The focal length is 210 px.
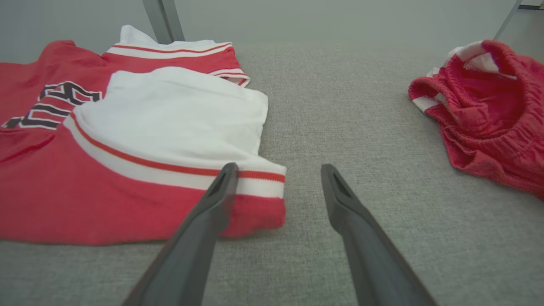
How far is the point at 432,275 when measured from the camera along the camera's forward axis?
10.4cm

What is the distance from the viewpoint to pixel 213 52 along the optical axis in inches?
9.92

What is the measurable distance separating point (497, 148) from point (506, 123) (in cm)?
3.3

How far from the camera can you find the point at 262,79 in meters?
0.225

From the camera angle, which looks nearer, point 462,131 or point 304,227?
point 304,227

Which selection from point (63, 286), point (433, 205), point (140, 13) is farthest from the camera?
point (140, 13)

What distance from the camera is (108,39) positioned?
56.0cm

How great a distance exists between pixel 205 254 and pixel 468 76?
0.840ft

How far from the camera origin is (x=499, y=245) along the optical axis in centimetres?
11.3

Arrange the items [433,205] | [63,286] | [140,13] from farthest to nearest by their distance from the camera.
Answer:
1. [140,13]
2. [433,205]
3. [63,286]

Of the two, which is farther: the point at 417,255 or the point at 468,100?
the point at 468,100

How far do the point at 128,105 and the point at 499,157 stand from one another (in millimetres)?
254

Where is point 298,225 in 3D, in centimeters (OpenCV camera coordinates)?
(1.5, 4.1, 12.0)

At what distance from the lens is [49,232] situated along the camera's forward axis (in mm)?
109

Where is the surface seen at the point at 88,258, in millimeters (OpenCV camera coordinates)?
(-99, 57, 109)

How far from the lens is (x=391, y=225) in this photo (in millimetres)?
120

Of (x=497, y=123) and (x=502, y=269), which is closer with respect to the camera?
(x=502, y=269)

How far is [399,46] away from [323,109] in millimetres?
239

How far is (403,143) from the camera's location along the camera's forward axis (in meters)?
0.162

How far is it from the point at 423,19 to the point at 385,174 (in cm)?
69.3

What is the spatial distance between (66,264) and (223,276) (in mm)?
86

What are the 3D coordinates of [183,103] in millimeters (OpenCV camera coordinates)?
(-65, -37, 155)

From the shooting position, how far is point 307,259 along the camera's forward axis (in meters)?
0.109
